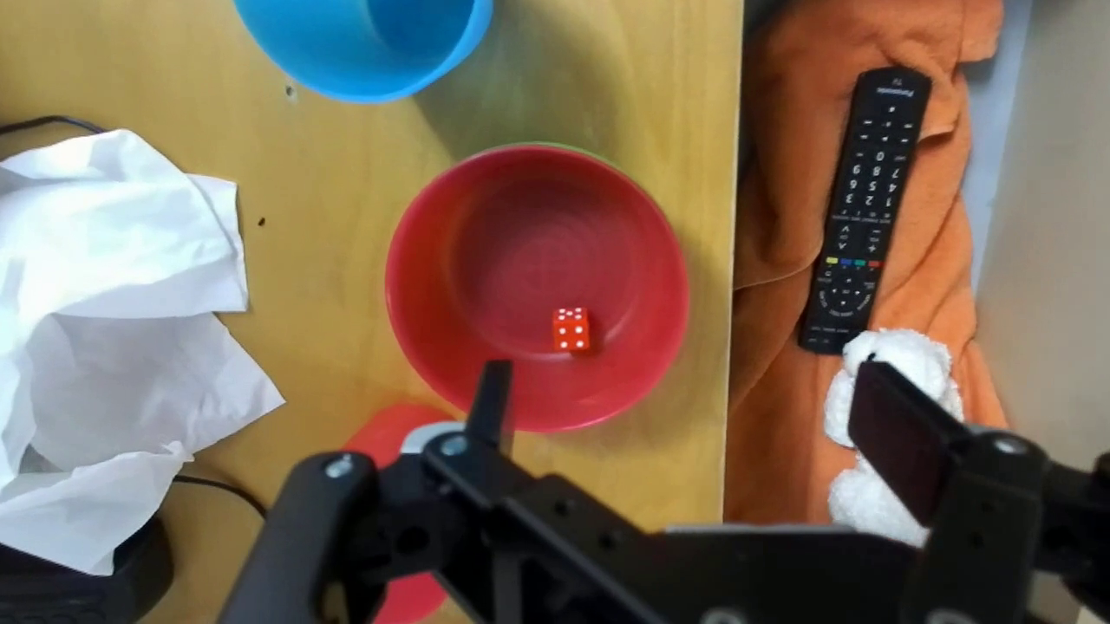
If this photo were flipped vertically, which side would the remote be on, left or right?
right
Were the remote exchanged with an item placed at the very middle of the picture, in which direction, right or left, would the remote be carried?
left
